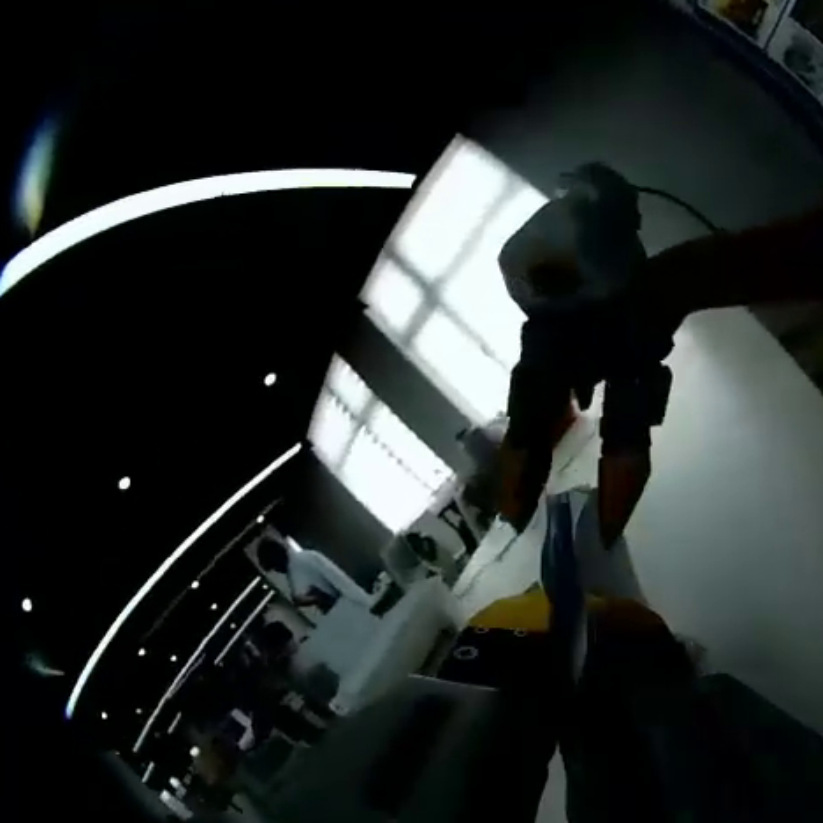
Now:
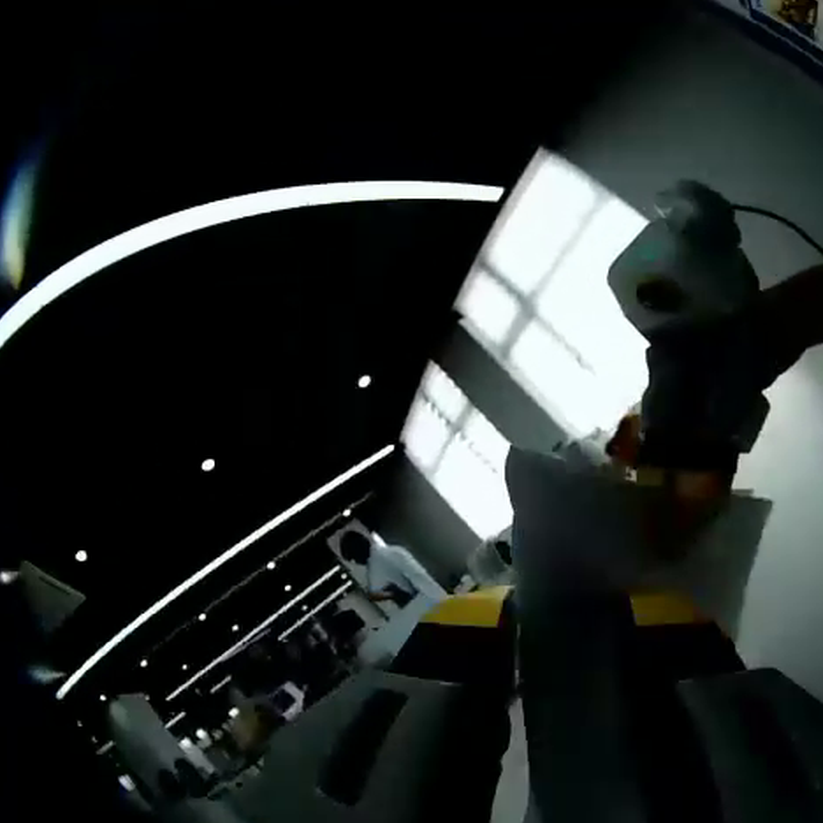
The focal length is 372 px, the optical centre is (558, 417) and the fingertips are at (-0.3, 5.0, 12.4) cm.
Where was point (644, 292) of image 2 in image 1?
[537, 274]
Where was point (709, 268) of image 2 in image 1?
[604, 247]
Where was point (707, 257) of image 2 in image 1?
[603, 237]
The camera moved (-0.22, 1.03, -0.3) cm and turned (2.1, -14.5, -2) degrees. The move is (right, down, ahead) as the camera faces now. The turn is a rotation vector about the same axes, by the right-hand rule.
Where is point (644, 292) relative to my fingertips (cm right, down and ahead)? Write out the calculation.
In image 1: (537, 274)
Lens distortion: too large to triangulate
Estimated depth ~ 18.1 cm
Right of the camera ~ 4.5 cm
Down from the camera ~ -6.5 cm
From the fingertips = (right, down, depth) - fingertips = (4.5, -6.5, 18.1) - (-0.3, 5.0, 12.4) = (4.8, -11.5, 5.7) cm
Would closing now pinch that exact spot? no
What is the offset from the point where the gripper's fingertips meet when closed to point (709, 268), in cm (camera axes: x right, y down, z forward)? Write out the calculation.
In image 1: (604, 247)
Lens distortion: too large to triangulate
Estimated depth ~ 16.7 cm
Right of the camera ~ 7.7 cm
Down from the camera ~ -7.6 cm
From the fingertips = (right, down, depth) - fingertips = (7.7, -7.6, 16.7) - (-0.3, 5.0, 12.4) = (8.0, -12.6, 4.3) cm
Would closing now pinch that exact spot? no
